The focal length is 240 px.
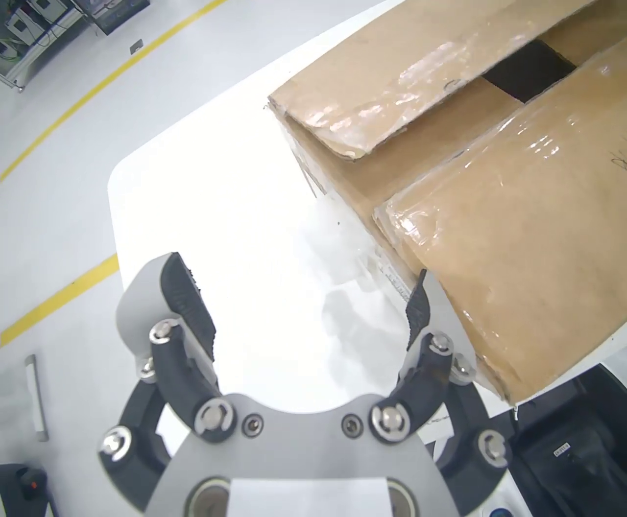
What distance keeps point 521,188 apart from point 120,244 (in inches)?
20.28

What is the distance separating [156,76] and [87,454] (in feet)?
7.17

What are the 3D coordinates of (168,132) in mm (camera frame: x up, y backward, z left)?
(243, -424, 255)

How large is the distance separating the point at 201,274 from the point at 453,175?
1.067ft

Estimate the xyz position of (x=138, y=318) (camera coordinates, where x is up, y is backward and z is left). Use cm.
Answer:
(-2.0, -8.0, 5.9)

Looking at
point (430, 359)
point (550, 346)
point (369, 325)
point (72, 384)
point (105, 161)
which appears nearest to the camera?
point (430, 359)

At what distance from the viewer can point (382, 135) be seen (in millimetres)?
117

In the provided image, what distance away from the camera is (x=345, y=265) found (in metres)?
0.29

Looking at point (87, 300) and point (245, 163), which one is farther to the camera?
point (87, 300)

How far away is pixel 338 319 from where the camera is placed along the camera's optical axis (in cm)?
27.7

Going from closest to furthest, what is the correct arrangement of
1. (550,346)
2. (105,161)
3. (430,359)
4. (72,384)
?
(430,359) → (550,346) → (72,384) → (105,161)

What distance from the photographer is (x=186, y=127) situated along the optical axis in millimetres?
415

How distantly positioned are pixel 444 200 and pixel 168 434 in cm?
41.6

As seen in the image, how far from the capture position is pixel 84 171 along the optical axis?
1.43 meters

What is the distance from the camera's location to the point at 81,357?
1.10 m

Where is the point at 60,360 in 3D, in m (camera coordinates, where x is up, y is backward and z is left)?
(-0.523, -1.132, 1.287)

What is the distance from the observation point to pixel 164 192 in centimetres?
39.4

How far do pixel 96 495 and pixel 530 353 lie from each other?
1673mm

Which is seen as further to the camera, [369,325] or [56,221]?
[56,221]

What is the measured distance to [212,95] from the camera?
4.207 ft

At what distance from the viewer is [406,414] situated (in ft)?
0.19

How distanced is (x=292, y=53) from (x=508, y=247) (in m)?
0.47

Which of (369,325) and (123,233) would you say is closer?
(369,325)
